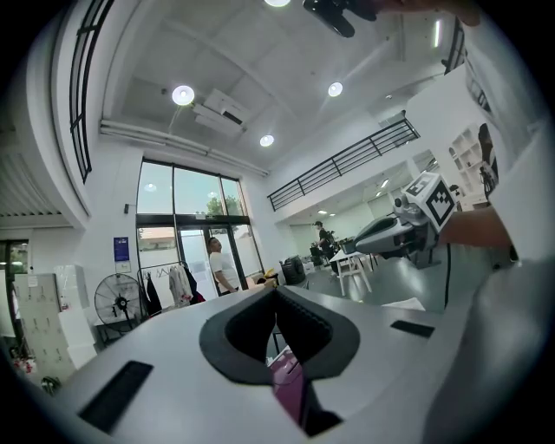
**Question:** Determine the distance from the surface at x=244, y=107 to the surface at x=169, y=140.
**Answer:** That's roughly 2.31 meters.

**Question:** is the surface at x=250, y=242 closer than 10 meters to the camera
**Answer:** yes

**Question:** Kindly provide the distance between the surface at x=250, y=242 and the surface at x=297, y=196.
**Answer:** approx 2.53 meters

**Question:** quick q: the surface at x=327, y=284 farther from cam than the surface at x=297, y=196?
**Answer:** no

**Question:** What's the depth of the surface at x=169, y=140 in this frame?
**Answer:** Close to 2.70 meters.

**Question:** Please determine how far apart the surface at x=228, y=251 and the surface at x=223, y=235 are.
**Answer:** Around 0.50 meters, point to point.

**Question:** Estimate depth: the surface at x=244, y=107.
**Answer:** I'd estimate 2.98 meters.

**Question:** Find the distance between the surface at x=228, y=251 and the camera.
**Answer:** Approximately 3.77 meters.

